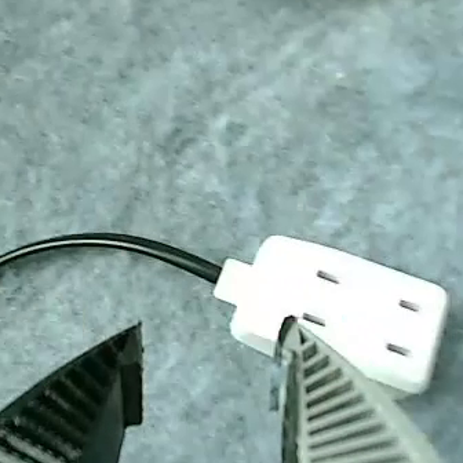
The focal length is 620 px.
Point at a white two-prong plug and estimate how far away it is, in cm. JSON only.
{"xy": [381, 317], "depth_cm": 15.9}
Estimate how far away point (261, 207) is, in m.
0.18
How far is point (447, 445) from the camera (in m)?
0.18
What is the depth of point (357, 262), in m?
0.16
